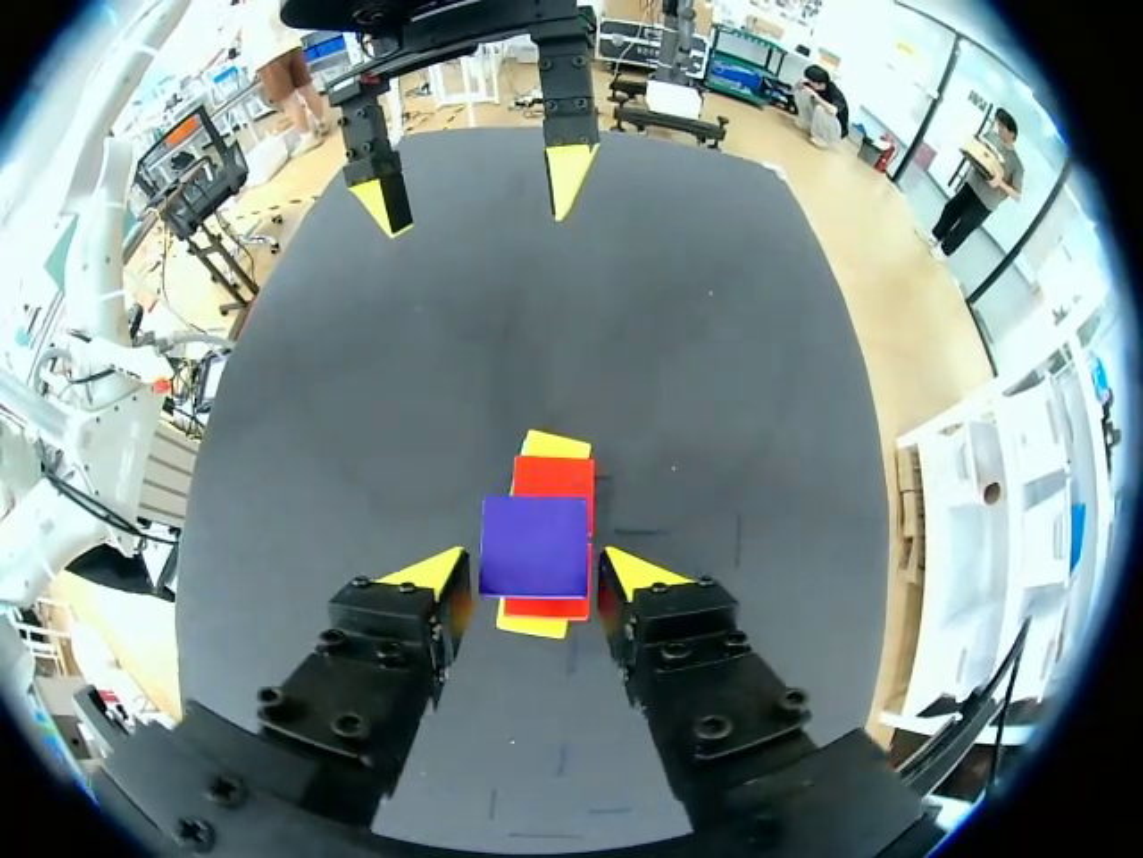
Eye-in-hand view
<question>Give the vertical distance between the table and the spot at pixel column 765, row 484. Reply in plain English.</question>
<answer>It's 0.0 centimetres up.</answer>
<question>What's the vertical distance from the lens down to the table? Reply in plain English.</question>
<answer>The camera is at 25.7 centimetres.</answer>
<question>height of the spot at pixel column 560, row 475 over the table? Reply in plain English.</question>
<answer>Its height is 11.8 centimetres.</answer>
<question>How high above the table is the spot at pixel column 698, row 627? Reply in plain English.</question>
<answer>It's 18.2 centimetres up.</answer>
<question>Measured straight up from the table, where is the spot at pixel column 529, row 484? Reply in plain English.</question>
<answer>Its height is 11.7 centimetres.</answer>
